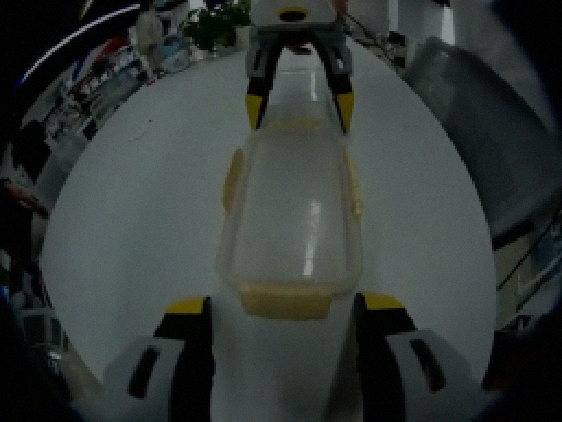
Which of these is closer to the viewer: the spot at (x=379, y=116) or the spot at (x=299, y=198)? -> spot at (x=299, y=198)
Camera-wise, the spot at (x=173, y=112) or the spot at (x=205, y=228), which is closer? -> spot at (x=205, y=228)
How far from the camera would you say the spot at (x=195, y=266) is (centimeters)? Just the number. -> 14.3
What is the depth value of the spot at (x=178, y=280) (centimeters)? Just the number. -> 13.8
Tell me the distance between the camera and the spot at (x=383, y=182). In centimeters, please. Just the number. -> 16.5
